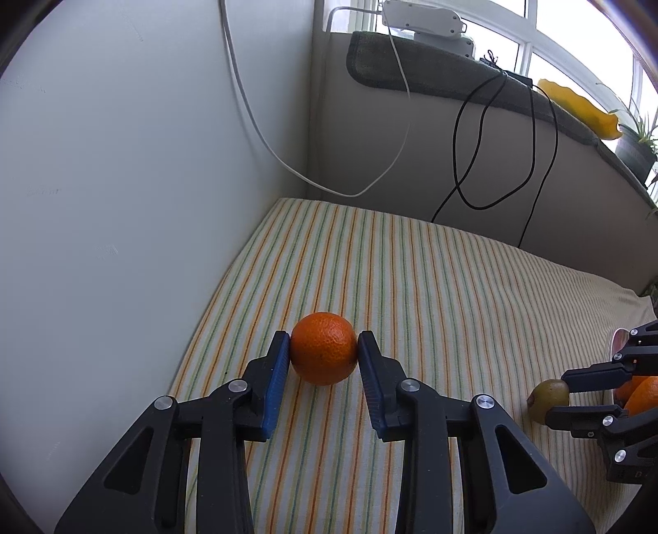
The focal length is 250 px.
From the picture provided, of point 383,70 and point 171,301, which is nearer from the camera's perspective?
point 171,301

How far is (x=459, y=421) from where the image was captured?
0.190ft

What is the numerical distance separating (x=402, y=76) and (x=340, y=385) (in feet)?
1.12

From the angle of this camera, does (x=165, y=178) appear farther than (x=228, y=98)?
No

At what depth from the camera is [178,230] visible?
118 mm

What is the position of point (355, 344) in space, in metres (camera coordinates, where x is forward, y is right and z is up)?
(0.114, 0.015, -0.033)

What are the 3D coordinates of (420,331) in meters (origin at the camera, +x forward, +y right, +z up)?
(0.158, 0.065, -0.039)

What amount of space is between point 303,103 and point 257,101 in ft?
0.45

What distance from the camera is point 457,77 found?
0.718 feet

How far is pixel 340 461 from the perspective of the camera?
0.338 feet

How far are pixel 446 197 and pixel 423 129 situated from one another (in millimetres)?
102

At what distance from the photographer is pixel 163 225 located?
10.5 cm

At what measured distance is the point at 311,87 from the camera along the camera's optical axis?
0.28m

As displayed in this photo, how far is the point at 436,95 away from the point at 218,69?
276 mm

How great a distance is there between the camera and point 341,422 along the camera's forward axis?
118 millimetres

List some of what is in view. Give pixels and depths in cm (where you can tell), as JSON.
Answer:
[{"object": "potted plant", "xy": [635, 148]}, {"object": "striped cloth", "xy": [411, 288], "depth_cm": 18.2}, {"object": "white cable", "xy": [324, 187]}, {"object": "white wall", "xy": [123, 185], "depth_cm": 7.3}]

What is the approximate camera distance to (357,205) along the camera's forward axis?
1.228 ft

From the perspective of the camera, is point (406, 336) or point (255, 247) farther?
point (255, 247)
